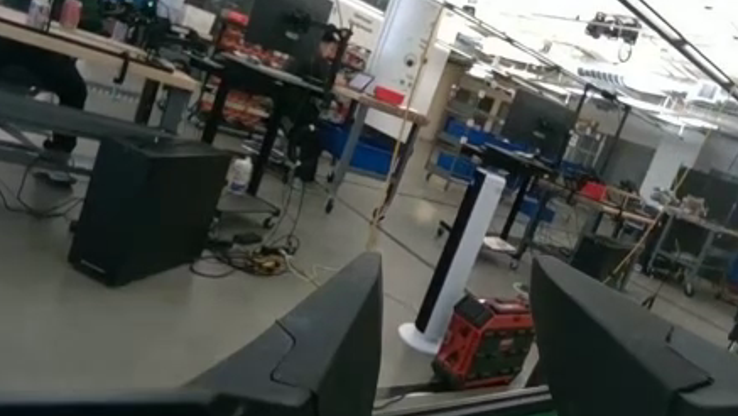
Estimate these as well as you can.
[INFO] closer to viewer point (210,235) vs point (475,318): Point (475,318).
[INFO] distance to point (662,124) minus distance to point (242,337): 8.3 feet.
[INFO] point (14,335) distance from point (0,325): 0.2 feet.
[INFO] point (517,213) distance from lens: 11.7 feet.
[INFO] point (14,335) depth: 5.3 feet.
[INFO] point-to-point distance point (517,213)–point (662,124): 6.3 feet.
[INFO] camera range to point (0,325): 5.3 feet.
[INFO] dist point (210,235) to point (475,318): 4.2 feet.
